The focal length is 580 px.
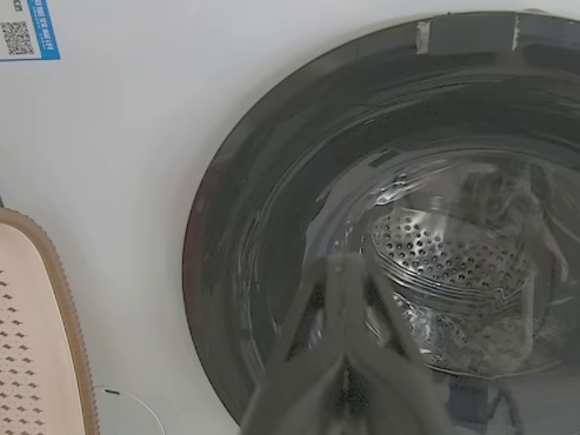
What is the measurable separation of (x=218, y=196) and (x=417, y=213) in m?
0.172

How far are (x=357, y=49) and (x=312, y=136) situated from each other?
75mm

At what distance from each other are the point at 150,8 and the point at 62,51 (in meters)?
0.097

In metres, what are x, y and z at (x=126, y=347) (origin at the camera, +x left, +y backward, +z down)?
(0.176, -0.644, 0.142)

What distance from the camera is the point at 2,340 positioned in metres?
0.546

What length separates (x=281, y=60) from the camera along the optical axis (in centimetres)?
45.4

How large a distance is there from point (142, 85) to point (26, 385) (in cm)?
29.2

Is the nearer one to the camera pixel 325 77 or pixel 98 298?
pixel 325 77

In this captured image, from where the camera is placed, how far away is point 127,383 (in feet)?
2.194

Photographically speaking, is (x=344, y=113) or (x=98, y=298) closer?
(x=344, y=113)

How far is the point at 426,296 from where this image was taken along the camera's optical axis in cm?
52.9

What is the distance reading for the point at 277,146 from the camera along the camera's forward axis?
1.502 feet

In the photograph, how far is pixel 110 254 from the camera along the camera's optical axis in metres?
0.596

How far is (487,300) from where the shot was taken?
0.516m

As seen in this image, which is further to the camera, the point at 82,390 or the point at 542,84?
the point at 82,390

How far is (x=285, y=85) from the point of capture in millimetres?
438

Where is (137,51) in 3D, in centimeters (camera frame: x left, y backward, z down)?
(12.6, -49.8, -13.8)

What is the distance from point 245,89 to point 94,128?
0.157 m

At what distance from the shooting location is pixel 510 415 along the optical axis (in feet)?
1.736

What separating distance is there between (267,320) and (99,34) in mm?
286

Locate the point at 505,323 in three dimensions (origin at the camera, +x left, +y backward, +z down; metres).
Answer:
(-0.200, -0.518, 0.100)
